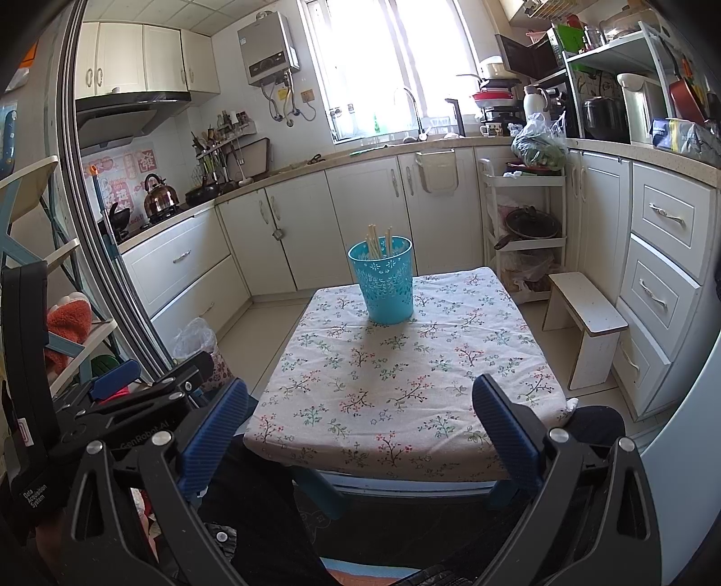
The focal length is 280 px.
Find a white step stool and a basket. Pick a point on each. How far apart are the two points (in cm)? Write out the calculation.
White step stool: pixel (577, 302), depth: about 71.6 cm
Basket: pixel (384, 279), depth: about 52.5 cm
Gap across the image: about 67.1 cm
Depth gap = 71.6 - 52.5 = 19.1 cm
Total distance = sqrt(gap across the image^2 + depth gap^2) = sqrt(67.1^2 + 19.1^2) = 69.8 cm
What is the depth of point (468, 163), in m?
1.103
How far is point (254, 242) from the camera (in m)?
1.546
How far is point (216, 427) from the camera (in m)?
0.081
